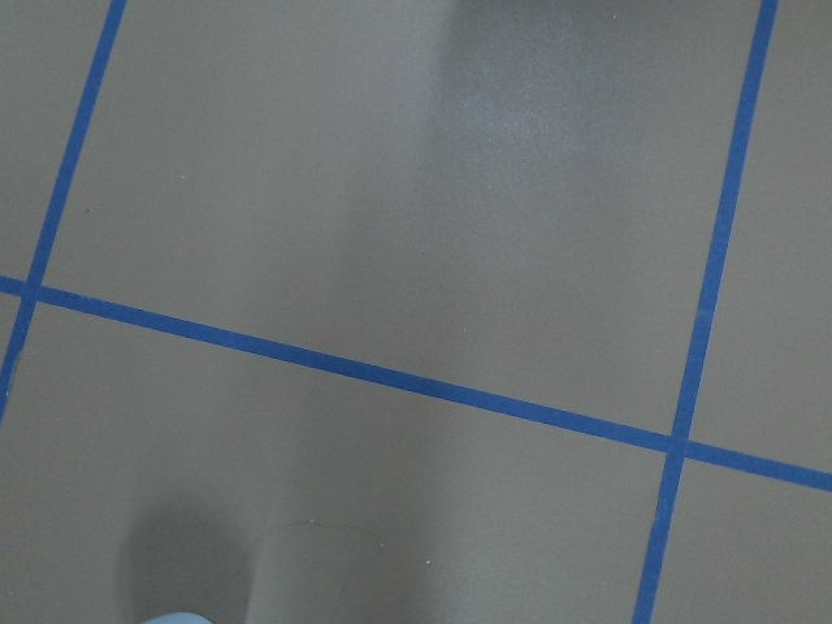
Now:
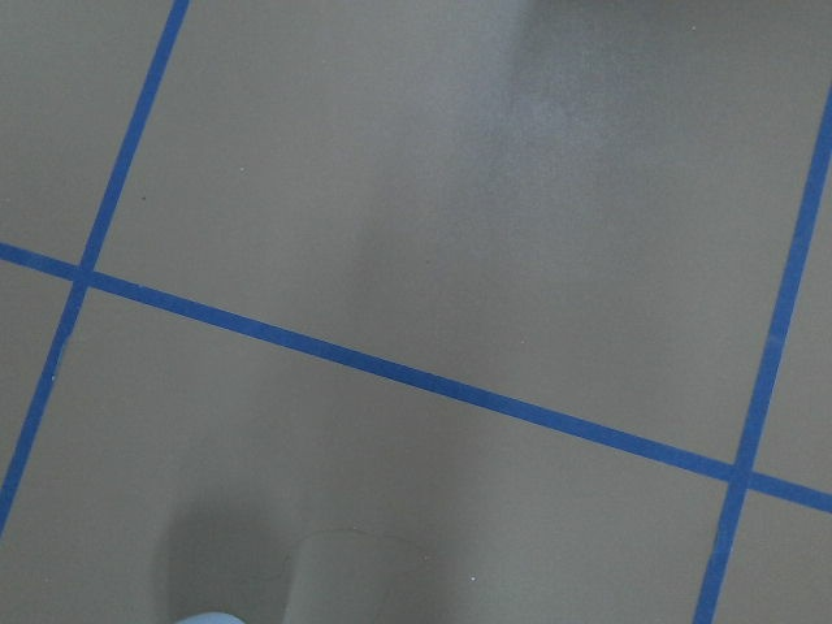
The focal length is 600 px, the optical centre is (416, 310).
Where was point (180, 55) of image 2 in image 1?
[114, 67]
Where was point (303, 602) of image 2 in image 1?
[267, 595]
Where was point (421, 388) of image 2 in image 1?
[370, 381]
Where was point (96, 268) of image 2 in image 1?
[44, 282]
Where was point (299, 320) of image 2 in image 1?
[248, 322]
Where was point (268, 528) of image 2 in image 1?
[229, 526]
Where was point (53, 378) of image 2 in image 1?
[8, 394]
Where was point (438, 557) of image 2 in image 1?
[395, 542]
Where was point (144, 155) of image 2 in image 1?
[85, 168]
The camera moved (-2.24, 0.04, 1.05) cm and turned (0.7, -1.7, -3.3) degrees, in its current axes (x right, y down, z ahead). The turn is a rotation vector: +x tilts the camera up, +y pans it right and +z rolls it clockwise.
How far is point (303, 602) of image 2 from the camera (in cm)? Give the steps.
Match in image 1: (267, 595)
Lens distortion: small
Corrected for the turn = (267, 595) rotated by (-0.7, 1.7, 3.3) degrees = (269, 593)
Disparity in x = 269 − 303 = -34 px
Pixels from centre = 269 − 416 = -147 px
Depth = (focal length × move right − pixels from centre × move ahead) ÷ disparity = (600 × (-2.24) − (-147) × 1.05) ÷ (-34) = (-1344 − (-154.35)) ÷ (-34) = -1189.65 ÷ (-34) = 35.0 cm
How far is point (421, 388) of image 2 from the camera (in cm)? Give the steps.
Match in image 1: (370, 381)
Lens distortion: small
Corrected for the turn = (370, 381) rotated by (-0.7, 1.7, 3.3) degrees = (384, 386)
Disparity in x = 384 − 421 = -37 px
Pixels from centre = 384 − 416 = -32 px
Depth = (focal length × move right − pixels from centre × move ahead) ÷ disparity = (600 × (-2.24) − (-32) × 1.05) ÷ (-37) = (-1344 − (-33.6)) ÷ (-37) = -1310.4 ÷ (-37) = 35.4 cm
